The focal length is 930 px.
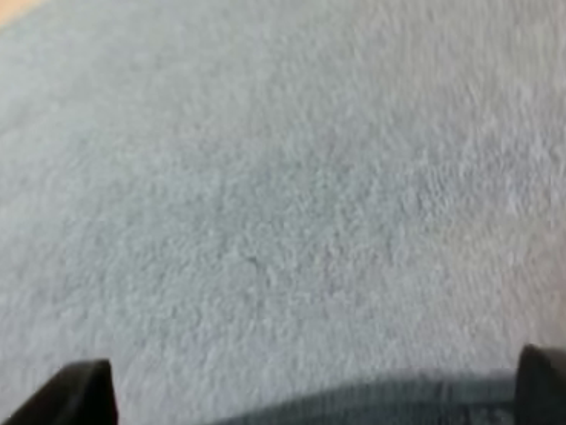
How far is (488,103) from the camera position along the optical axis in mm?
285

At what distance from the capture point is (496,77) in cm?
28.5

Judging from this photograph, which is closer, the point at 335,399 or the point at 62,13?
the point at 335,399

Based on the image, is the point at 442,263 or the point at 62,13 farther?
the point at 62,13

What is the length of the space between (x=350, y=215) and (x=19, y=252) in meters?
0.15

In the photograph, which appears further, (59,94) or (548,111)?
(59,94)

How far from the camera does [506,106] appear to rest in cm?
28.2

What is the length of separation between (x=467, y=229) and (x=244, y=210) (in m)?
0.08

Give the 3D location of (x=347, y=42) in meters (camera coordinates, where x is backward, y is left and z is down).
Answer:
(-0.316, -0.022, -0.058)

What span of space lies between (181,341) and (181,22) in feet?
0.40

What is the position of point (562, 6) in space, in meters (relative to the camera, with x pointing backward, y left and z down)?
(-0.280, -0.083, -0.061)

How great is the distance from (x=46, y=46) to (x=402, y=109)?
172 millimetres

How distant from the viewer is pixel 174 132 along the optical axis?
34.6 centimetres

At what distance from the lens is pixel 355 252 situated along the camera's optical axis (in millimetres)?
296

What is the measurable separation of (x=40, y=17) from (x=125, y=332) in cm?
15.1

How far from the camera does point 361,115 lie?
12.06 inches

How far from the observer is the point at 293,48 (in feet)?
1.07

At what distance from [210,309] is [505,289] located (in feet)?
0.33

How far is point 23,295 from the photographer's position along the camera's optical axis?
36.5cm

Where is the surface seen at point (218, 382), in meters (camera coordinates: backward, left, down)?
(-0.311, 0.021, 0.057)

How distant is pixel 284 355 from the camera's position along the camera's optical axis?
11.84 inches
